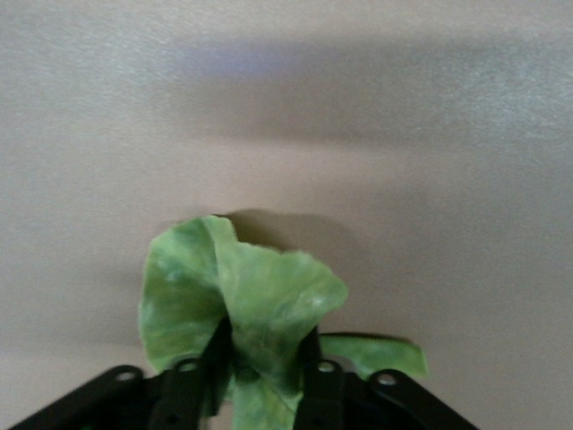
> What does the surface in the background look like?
It is a plain, smooth, beige-grey surface with soft shadows and a slight sheen.
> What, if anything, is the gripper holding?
It is holding a crumpled green piece of soft material, possibly cloth or a leaf.
> Is distance camera to pixel (550,141) smaller than 31 centimetres? (yes/no)
yes
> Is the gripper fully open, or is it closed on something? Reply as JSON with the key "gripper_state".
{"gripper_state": "closed on something"}
> Need depth of pixel (238,339) from the camera. Use a full sentence.
The distance between the lens and pixel (238,339) is 12.7 centimetres.
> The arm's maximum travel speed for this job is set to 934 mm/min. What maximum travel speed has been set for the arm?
934 mm/min
> Pixel (356,339) is how far from the camera? Use a full sentence.
Looking through the camera, pixel (356,339) is about 15.4 centimetres away.
> Could you estimate how far the spot seen at (243,305) is from the camera? Use a full sentence.
In this image, the depth of the spot seen at (243,305) is roughly 12.2 centimetres.
